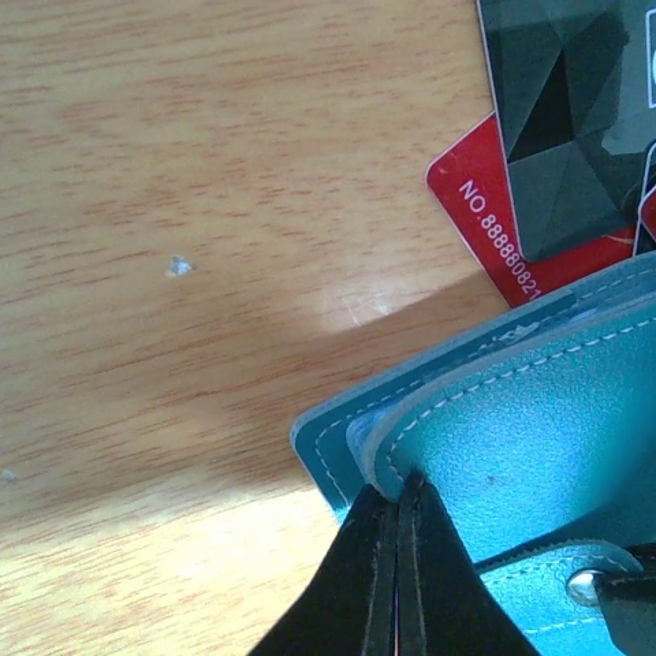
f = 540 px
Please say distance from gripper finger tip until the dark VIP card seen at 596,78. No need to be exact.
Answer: Approximately 81 millimeters.
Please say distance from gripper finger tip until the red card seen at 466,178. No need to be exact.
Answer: Approximately 59 millimeters.
